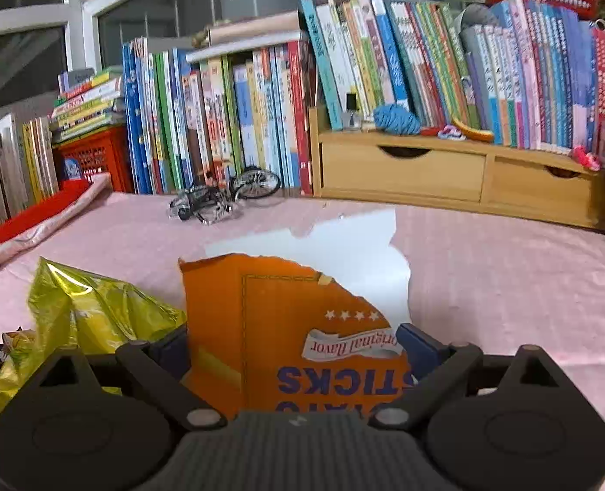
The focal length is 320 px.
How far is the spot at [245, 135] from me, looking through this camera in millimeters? 524 mm
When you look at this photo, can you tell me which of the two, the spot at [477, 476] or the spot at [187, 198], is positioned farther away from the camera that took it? the spot at [187, 198]
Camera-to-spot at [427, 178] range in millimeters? 415 mm
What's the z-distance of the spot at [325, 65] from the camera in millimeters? 424 mm
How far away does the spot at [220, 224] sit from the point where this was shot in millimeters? 400 mm
